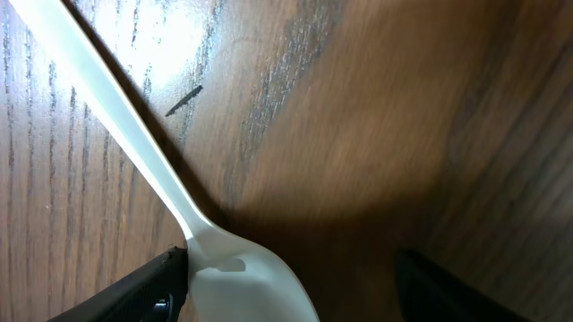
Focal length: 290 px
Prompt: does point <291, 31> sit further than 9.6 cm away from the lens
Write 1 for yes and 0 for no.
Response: 0

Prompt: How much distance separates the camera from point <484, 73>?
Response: 8 cm

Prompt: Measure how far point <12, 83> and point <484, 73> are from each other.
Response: 13 cm

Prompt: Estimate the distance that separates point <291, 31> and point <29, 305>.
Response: 14 cm

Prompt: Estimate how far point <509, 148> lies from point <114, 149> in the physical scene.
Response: 12 cm

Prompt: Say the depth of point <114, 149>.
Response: 9 cm

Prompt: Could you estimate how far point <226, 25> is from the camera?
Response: 8 cm

